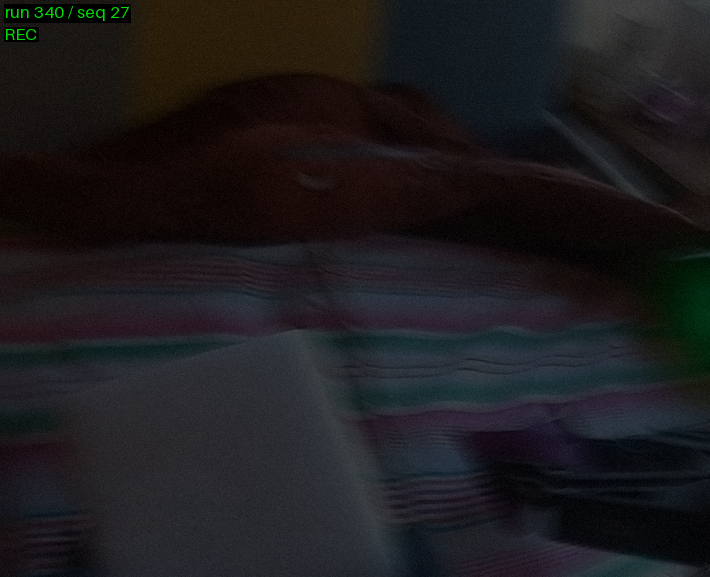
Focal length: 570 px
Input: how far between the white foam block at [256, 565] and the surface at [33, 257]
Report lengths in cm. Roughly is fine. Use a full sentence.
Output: Taking depth into account, the white foam block at [256, 565] and the surface at [33, 257] are 32 cm apart.
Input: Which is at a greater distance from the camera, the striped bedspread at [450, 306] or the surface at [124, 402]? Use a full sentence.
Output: Comparing how far the striped bedspread at [450, 306] and the surface at [124, 402] are from the camera, the farther is the striped bedspread at [450, 306].
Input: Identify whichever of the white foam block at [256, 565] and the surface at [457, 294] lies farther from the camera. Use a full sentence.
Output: Comparing the surface at [457, 294] and the white foam block at [256, 565], the more distant object is the surface at [457, 294].
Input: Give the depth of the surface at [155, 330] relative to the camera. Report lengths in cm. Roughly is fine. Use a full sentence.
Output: Looking through the camera, the surface at [155, 330] is about 31 cm away.
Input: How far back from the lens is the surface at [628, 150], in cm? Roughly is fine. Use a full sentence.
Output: In this image, the depth of the surface at [628, 150] is roughly 104 cm.
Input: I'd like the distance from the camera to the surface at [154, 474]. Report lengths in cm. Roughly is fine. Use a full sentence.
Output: From the viewpoint of this photo, the surface at [154, 474] is 9 cm away.
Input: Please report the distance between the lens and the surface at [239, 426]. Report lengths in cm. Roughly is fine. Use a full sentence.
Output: Relative to the camera, the surface at [239, 426] sits at a depth of 10 cm.
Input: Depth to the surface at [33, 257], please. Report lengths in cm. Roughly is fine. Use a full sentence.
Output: In camera coordinates, the surface at [33, 257] has a depth of 33 cm.
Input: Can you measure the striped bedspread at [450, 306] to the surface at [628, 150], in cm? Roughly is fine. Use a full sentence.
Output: The actual distance between the striped bedspread at [450, 306] and the surface at [628, 150] is close to 87 cm.
